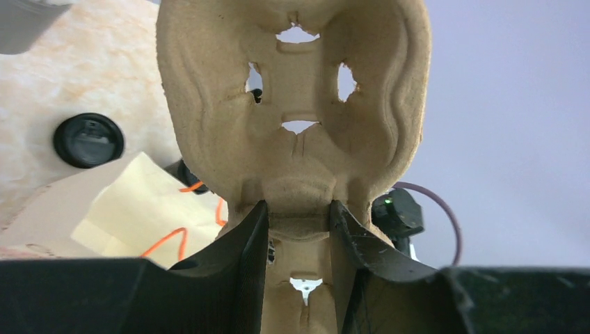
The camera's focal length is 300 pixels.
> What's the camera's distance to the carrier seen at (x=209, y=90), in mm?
Approximately 131 millimetres
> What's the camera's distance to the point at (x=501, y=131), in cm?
Approximately 73.5 centimetres
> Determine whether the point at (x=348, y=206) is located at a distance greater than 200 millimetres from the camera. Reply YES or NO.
NO
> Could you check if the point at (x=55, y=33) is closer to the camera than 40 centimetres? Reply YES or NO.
NO
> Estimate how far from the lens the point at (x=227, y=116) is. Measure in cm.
Approximately 14.7 centimetres
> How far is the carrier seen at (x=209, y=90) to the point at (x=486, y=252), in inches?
Approximately 34.9 inches
